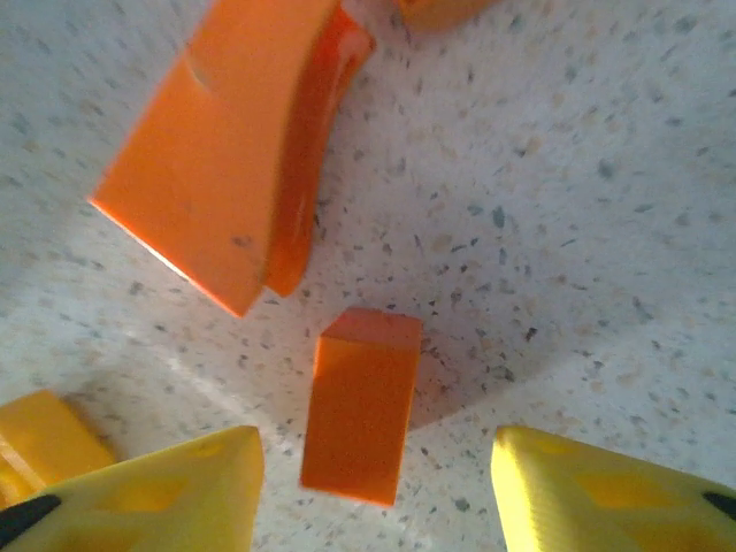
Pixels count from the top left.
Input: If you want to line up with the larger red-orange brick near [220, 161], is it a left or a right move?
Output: left
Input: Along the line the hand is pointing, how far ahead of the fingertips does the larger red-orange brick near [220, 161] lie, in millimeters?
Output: 15
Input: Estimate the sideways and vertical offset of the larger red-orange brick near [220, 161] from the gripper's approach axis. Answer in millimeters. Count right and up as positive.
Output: [-29, 55]
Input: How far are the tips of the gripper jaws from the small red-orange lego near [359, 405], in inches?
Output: 0.6
